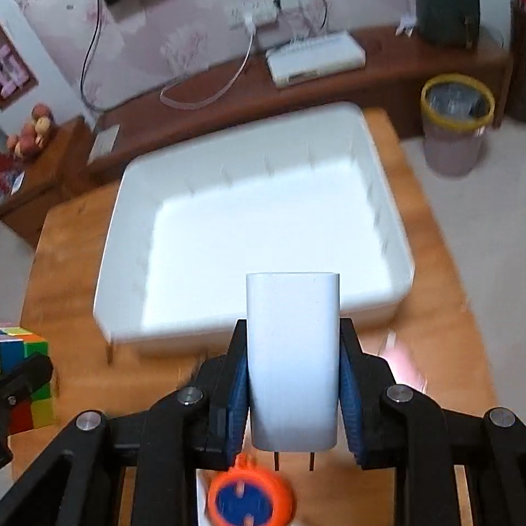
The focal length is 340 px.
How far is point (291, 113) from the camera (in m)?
1.09
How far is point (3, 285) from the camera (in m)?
1.44
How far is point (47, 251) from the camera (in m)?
0.49
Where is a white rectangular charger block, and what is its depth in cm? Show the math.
Pixel: (291, 310)
Endpoints: (248, 362), (338, 362)
Size in pixels = 338 - 248 = 90 px
Physical size ≈ 2.6 cm
Depth = focal length × physical size / size in pixels = 340 × 2.6 / 90 = 9.8 cm
